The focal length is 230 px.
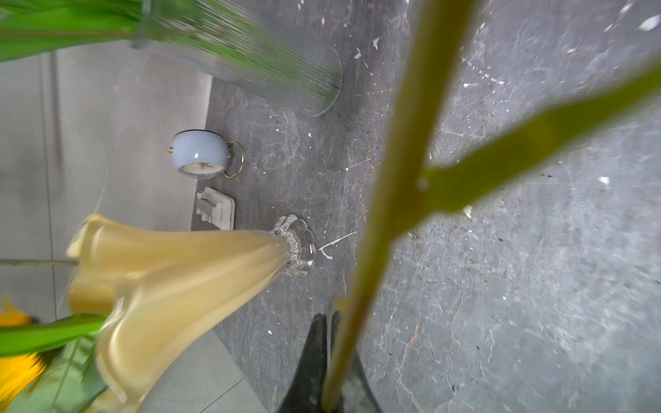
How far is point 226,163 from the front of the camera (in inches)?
16.20

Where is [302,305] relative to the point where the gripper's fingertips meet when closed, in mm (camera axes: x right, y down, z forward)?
(-43, 109, 269)

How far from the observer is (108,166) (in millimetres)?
436

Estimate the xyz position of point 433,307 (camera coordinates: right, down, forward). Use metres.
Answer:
(0.112, 0.111, 0.248)

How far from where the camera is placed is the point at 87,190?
1.407 ft

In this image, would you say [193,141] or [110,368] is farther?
[193,141]

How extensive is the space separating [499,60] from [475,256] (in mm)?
167

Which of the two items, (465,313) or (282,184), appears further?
(282,184)

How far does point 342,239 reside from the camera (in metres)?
0.312

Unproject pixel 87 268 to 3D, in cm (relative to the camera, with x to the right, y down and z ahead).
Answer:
(-17.1, 4.7, 16.3)

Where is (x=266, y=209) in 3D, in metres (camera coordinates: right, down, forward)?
(-0.110, 0.019, 0.402)

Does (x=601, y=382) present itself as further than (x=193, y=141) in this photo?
No

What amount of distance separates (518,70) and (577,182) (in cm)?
9.7

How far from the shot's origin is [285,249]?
316mm

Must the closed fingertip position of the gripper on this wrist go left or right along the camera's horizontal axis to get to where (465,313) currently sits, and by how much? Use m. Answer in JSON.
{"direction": "right", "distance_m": 0.135}

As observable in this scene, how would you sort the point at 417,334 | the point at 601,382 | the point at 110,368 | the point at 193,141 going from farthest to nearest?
the point at 193,141 > the point at 417,334 > the point at 601,382 > the point at 110,368

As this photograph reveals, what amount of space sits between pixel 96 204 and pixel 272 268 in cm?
41.8

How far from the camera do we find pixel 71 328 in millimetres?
183

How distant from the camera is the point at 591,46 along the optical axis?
0.169m

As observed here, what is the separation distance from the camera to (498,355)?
0.709 ft

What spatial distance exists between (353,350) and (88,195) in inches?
23.06

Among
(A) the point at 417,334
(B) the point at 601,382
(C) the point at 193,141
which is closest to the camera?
(B) the point at 601,382

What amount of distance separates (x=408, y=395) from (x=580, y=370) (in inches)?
6.48

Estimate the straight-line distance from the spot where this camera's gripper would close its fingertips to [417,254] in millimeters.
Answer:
186

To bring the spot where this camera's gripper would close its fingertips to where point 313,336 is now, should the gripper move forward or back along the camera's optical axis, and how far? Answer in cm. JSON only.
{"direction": "back", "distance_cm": 1.7}

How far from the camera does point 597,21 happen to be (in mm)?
167

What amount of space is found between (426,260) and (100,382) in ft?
1.038
